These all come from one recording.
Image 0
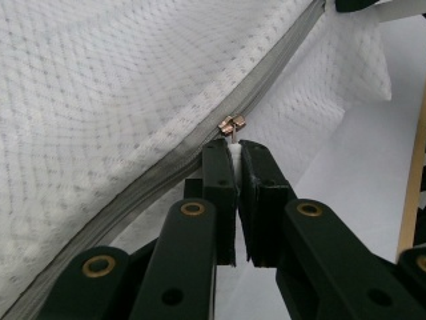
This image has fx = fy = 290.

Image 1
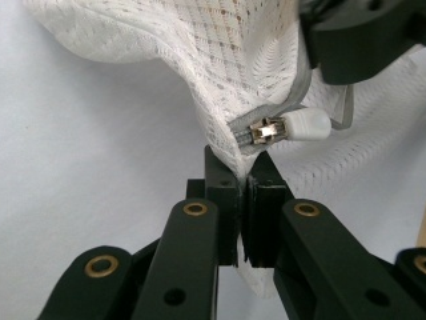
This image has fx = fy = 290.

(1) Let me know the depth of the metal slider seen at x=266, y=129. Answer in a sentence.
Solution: Its depth is about 9.6 cm.
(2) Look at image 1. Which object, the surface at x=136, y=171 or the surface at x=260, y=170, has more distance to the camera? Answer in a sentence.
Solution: The surface at x=136, y=171 is the farther one.
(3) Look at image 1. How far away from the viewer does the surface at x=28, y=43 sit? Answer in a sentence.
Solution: Its depth is about 15.3 cm.
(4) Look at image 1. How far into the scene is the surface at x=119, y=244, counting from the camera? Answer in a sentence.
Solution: It's 13.0 cm away.
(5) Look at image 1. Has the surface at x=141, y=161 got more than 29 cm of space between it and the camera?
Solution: Nope
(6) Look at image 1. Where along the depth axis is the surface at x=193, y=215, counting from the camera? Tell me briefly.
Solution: 7.2 cm or so.
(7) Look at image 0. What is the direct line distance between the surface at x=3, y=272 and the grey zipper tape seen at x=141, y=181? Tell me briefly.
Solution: Around 6.3 cm.
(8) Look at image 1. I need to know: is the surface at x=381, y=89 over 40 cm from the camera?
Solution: Nope
